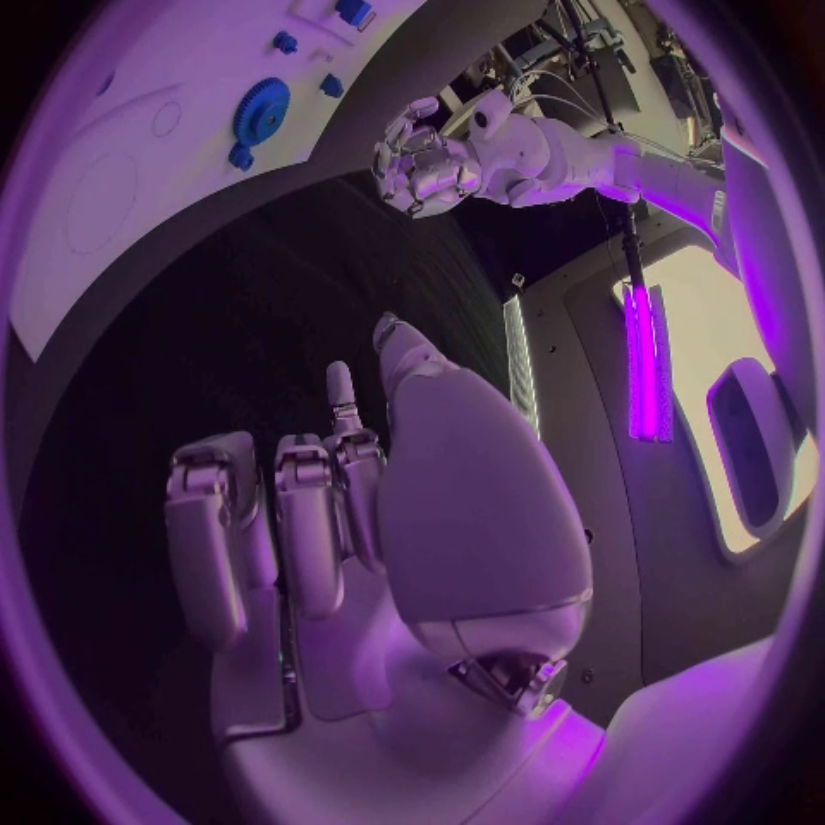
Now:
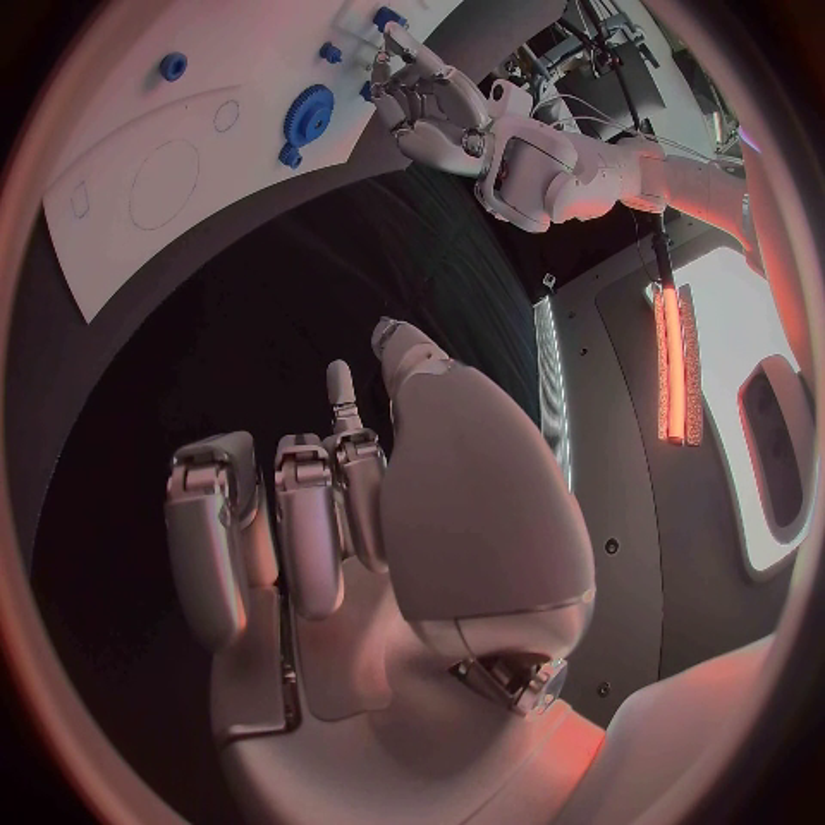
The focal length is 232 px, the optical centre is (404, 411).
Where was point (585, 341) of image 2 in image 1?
[554, 339]
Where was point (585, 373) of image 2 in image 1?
[555, 371]
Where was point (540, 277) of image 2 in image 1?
[509, 276]
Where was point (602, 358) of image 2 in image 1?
[571, 356]
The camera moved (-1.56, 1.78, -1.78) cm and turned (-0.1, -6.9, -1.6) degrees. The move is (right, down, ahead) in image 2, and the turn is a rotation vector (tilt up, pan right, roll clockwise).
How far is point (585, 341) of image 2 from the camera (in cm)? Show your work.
Match in image 1: (554, 339)
Lens distortion: too large to triangulate
Estimated depth ≈ 181.6 cm
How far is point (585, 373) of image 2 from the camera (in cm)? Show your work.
Match in image 1: (555, 371)
Lens distortion: too large to triangulate
Estimated depth ≈ 168.2 cm
